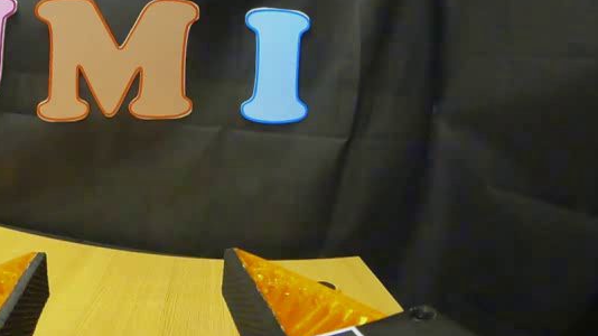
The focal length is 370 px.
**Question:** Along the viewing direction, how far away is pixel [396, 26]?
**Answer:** The depth is 0.874m.

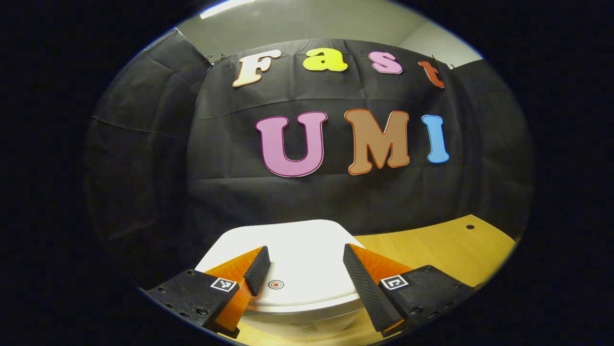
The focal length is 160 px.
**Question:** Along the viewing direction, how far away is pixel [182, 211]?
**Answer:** The depth is 0.546m.

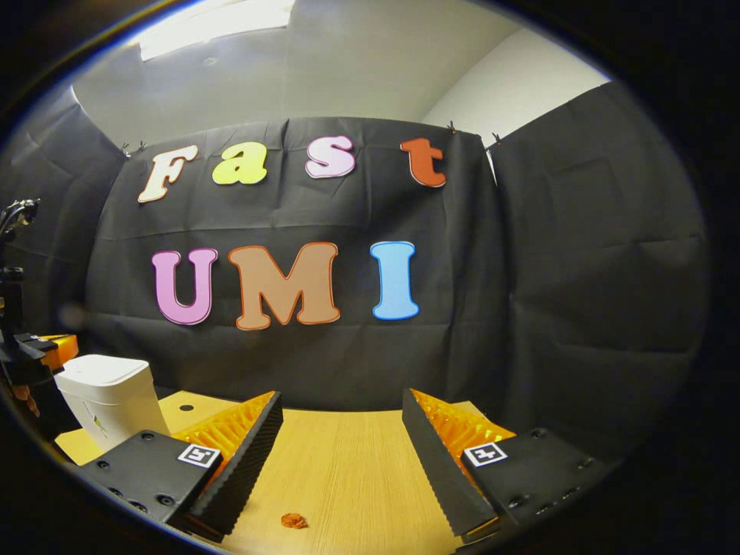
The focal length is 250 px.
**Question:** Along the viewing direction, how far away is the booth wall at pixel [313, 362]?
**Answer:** The depth is 0.731m.

